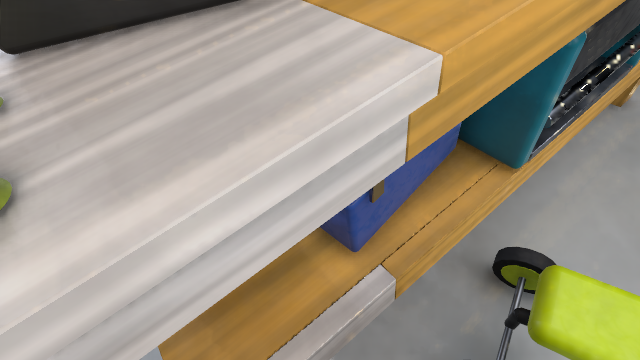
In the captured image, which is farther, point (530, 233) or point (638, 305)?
point (530, 233)

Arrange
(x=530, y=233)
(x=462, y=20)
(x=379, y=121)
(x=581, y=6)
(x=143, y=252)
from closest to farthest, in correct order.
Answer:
(x=143, y=252)
(x=379, y=121)
(x=462, y=20)
(x=581, y=6)
(x=530, y=233)

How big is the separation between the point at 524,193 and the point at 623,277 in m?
0.385

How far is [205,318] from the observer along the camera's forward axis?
25.25 inches

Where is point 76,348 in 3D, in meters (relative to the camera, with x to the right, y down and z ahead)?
(-0.175, 0.121, 0.234)

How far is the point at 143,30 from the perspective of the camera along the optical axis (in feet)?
1.259

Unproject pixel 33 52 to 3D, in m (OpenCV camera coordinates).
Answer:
(-0.340, -0.151, 0.388)

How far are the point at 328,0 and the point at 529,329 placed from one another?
782 millimetres

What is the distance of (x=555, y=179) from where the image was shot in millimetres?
1287

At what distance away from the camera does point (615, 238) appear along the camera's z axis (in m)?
1.102

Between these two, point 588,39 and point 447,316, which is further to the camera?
point 447,316

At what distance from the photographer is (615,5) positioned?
0.538 metres

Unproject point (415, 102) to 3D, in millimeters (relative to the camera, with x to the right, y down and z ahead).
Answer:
(80, -65, 273)

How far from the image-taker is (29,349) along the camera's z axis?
175 mm

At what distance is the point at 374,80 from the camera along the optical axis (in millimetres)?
251

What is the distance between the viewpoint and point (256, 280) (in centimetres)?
67.8

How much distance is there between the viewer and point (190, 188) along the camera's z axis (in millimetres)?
204

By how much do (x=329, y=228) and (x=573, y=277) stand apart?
1.854 ft

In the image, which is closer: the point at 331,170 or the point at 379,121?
the point at 379,121

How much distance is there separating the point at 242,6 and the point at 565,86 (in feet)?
2.979

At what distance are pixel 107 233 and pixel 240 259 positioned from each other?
0.407 ft

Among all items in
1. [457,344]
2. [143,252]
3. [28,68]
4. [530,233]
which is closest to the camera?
[143,252]

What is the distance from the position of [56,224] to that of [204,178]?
9.3cm
